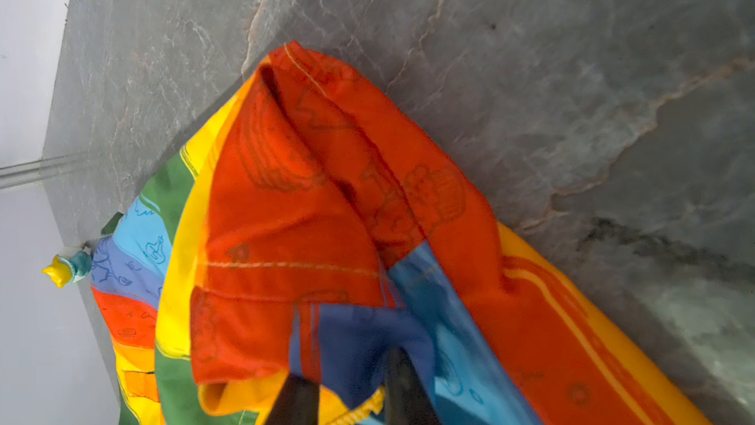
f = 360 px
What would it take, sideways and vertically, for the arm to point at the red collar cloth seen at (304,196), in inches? Left by 0.5 inches, up by 1.3 inches.
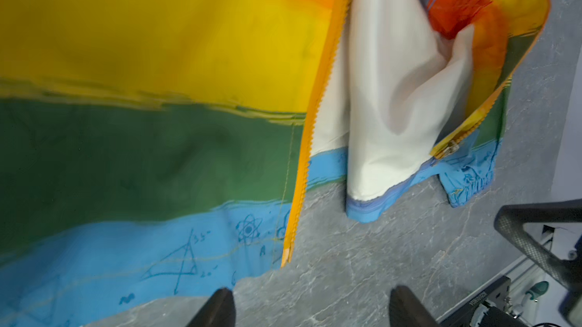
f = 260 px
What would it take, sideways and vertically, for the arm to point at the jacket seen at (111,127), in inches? Left by 3.2 inches, up by 1.8 inches.
